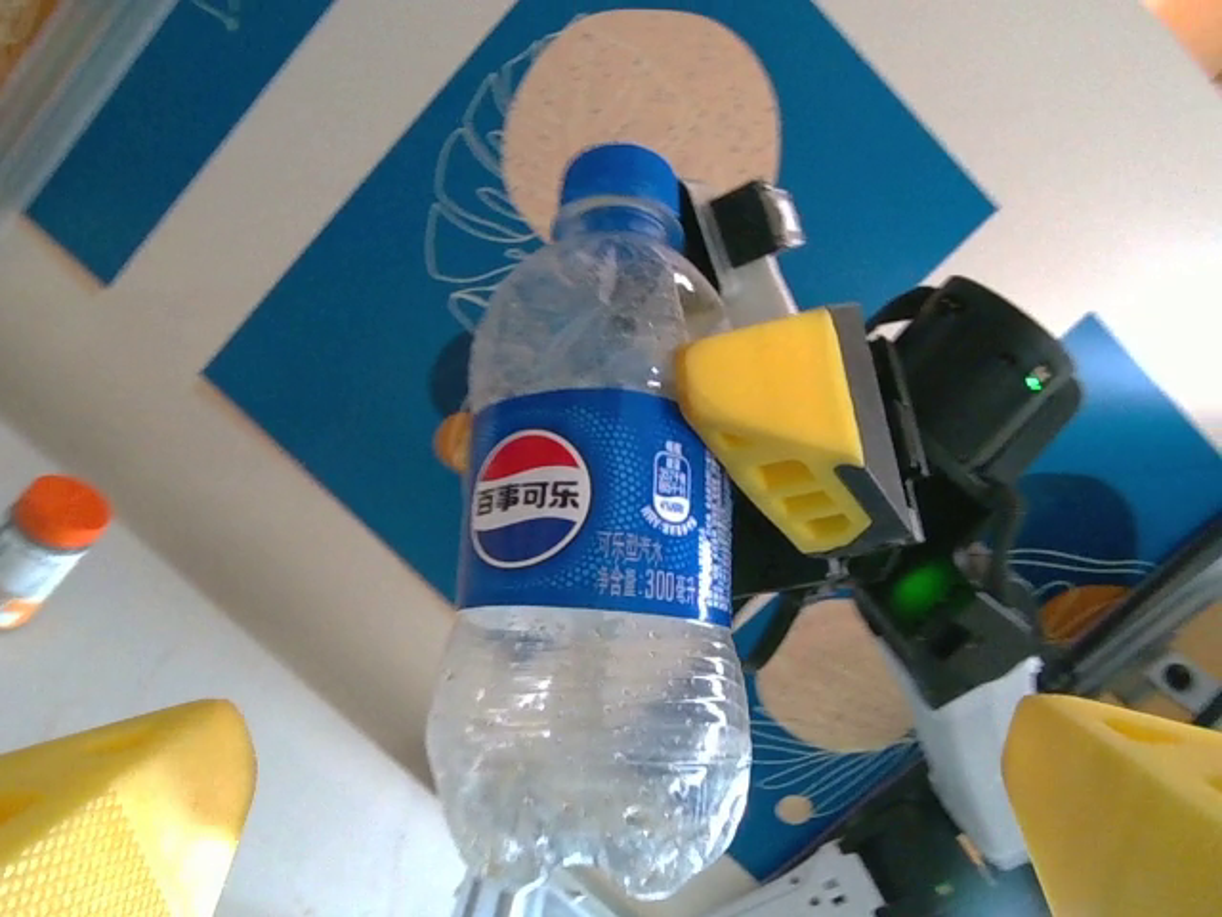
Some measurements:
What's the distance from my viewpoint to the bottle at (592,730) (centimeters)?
About 12.7 cm from the camera.

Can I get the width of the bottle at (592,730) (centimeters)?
I'd estimate 5.2 cm.

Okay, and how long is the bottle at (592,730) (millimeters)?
It measures roughly 153 mm.

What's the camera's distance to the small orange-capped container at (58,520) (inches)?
Maybe 19.1 in.

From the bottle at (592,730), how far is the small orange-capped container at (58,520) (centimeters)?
Approximately 50.7 cm.

